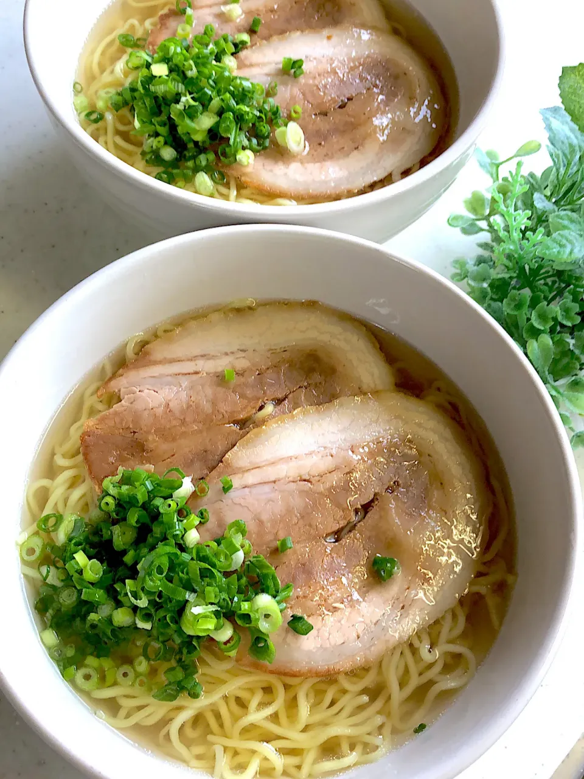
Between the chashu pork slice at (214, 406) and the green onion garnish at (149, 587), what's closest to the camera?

the green onion garnish

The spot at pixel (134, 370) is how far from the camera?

0.357m

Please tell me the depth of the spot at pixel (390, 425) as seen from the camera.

0.352m

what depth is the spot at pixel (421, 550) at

0.337m

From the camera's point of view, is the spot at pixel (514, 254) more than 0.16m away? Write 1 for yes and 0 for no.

1

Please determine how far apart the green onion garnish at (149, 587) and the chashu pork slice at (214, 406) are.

0.072m

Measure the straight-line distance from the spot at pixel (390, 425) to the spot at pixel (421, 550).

0.041m

